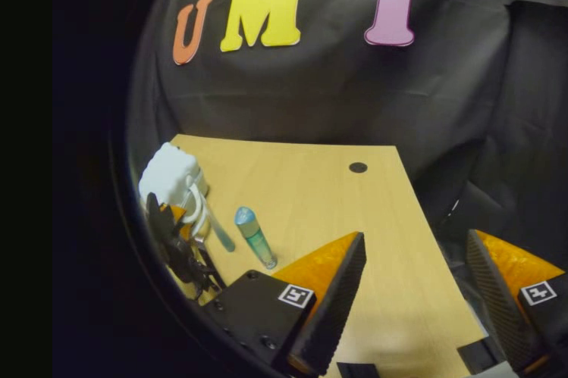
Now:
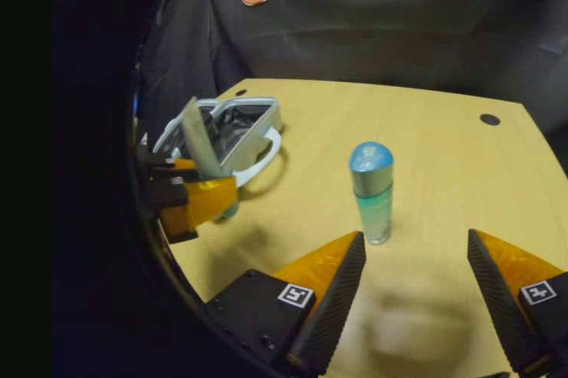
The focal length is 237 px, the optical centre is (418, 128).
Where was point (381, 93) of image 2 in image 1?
[274, 150]
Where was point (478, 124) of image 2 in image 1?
[347, 173]
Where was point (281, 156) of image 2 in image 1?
[207, 208]
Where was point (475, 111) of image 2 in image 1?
[346, 161]
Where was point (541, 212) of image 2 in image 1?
[398, 242]
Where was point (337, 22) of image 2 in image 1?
[234, 87]
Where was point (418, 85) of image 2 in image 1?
[305, 140]
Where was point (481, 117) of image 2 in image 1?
[351, 166]
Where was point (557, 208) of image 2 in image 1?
[415, 237]
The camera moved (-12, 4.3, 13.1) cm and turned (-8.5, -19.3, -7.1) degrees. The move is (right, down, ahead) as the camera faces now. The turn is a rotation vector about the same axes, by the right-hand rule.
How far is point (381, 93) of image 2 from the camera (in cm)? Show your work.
In image 1: (274, 150)
Lens distortion: too large to triangulate
Estimated depth: about 68.2 cm
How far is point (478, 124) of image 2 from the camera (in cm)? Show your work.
In image 1: (347, 173)
Lens distortion: too large to triangulate
Estimated depth: about 56.9 cm
